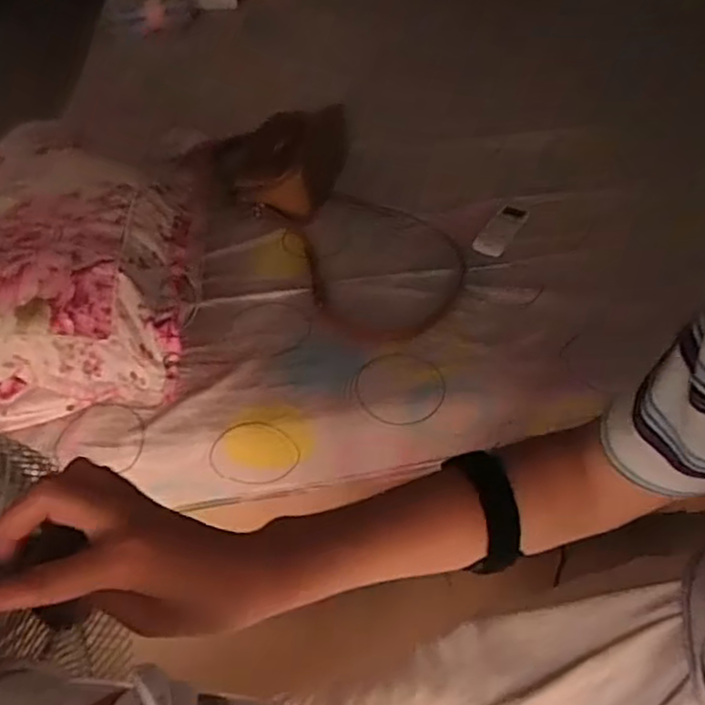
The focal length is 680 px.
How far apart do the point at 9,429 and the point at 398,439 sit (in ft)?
1.65

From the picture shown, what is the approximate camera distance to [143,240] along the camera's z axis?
0.91 m

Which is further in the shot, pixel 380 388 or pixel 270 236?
pixel 270 236

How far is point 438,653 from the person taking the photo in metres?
0.64

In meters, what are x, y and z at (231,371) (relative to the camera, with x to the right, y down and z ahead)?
(-0.164, 0.025, 0.924)

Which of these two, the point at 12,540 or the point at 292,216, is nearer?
the point at 12,540

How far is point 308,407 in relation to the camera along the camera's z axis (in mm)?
882

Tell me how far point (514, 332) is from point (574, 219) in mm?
343

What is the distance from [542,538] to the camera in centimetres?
43.5

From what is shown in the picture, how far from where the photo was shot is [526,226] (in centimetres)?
114.4

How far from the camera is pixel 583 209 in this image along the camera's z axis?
3.911 ft

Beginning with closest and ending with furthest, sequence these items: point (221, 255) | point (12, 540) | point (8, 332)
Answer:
point (12, 540) → point (8, 332) → point (221, 255)

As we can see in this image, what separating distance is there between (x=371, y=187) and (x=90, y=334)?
65.1cm

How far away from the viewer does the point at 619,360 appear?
90.1 centimetres

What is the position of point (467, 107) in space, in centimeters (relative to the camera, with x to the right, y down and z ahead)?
(22.9, -48.6, 135.2)

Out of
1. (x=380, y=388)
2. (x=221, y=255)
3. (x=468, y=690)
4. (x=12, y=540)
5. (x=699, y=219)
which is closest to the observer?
(x=12, y=540)

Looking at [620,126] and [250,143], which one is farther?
[620,126]

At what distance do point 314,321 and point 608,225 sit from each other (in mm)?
587

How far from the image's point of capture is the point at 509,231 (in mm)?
1115

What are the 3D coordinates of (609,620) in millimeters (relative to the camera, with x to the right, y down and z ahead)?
(195, 203, 515)

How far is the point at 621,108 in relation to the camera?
148.9 centimetres

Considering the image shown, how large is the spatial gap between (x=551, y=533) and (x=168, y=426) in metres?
0.57

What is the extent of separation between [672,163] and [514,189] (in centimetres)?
32.9
